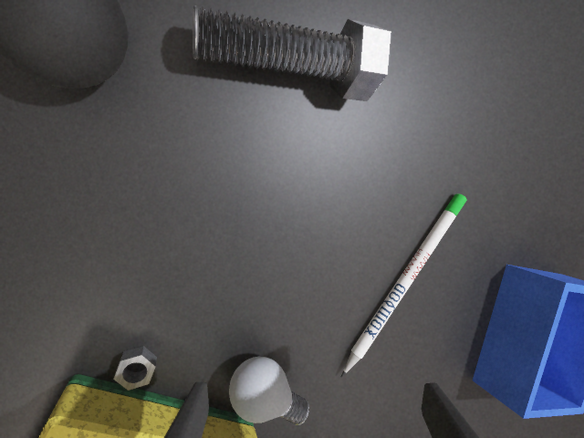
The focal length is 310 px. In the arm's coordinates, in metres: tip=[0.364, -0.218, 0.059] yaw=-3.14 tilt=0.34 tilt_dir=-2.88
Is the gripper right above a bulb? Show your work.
Bulb: at (265, 393)
Going straight down, the gripper lands at: (275, 327)
Gap right in the picture ≈ -0.014 m
Gap up in the picture ≈ -0.017 m
Picture right, in the arm's axes = (cos(yaw), sin(yaw)) = (cos(-3.14), sin(-3.14)) = (-1.000, -0.002)
Picture up, in the arm's axes = (-sin(yaw), cos(yaw)) = (0.002, -1.000)
Move = gap right × picture right + gap up × picture up = -0.014 × (-1.000, -0.002) + (-0.017) × (0.002, -1.000) = (0.014, 0.017) m
New position = tip + move = (0.364, -0.218) + (0.014, 0.017) = (0.378, -0.201) m
Distance to move = √(0.014² + 0.017²) = 0.022 m
Lined up (within 0.02 m)? 0.022 ≥ 0.02, so no
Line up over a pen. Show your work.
Pen: at (404, 281)
Going straight down, the gripper lands at: (275, 327)
Gap right in the picture ≈ 0.083 m
Gap up in the picture ≈ 0.021 m
Picture right, in the arm's axes = (cos(yaw), sin(yaw)) = (cos(-3.14), sin(-3.14)) = (-1.000, -0.002)
Picture up, in the arm's axes = (-sin(yaw), cos(yaw)) = (0.002, -1.000)
Move = gap right × picture right + gap up × picture up = 0.083 × (-1.000, -0.002) + 0.021 × (0.002, -1.000) = (-0.083, -0.021) m
New position = tip + move = (0.364, -0.218) + (-0.083, -0.021) = (0.281, -0.239) m
Distance to move = √((-0.083)² + (-0.021)²) = 0.086 m
Lined up before the move (within 0.02 m)? 0.086 ≥ 0.02, so no
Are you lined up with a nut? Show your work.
Nut: at (139, 377)
Going straight down, the gripper lands at: (275, 327)
Gap right in the picture ≈ -0.071 m
Gap up in the picture ≈ -0.011 m
Picture right, in the arm's axes = (cos(yaw), sin(yaw)) = (cos(-3.14), sin(-3.14)) = (-1.000, -0.002)
Picture up, in the arm's axes = (-sin(yaw), cos(yaw)) = (0.002, -1.000)
Move = gap right × picture right + gap up × picture up = -0.071 × (-1.000, -0.002) + (-0.011) × (0.002, -1.000) = (0.071, 0.011) m
New position = tip + move = (0.364, -0.218) + (0.071, 0.011) = (0.435, -0.207) m
Distance to move = √(0.071² + 0.011²) = 0.072 m
Lined up (within 0.02 m)? 0.072 ≥ 0.02, so no
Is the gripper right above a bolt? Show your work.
Bolt: at (298, 49)
Going straight down, the gripper lands at: (275, 327)
Gap right in the picture ≈ 0.004 m
Gap up in the picture ≈ 0.141 m
Picture right, in the arm's axes = (cos(yaw), sin(yaw)) = (cos(-3.14), sin(-3.14)) = (-1.000, -0.002)
Picture up, in the arm's axes = (-sin(yaw), cos(yaw)) = (0.002, -1.000)
Move = gap right × picture right + gap up × picture up = 0.004 × (-1.000, -0.002) + 0.141 × (0.002, -1.000) = (-0.004, -0.141) m
New position = tip + move = (0.364, -0.218) + (-0.004, -0.141) = (0.360, -0.359) m
Distance to move = √((-0.004)² + (-0.141)²) = 0.141 m
Lined up (within 0.02 m)? 0.141 ≥ 0.02, so no
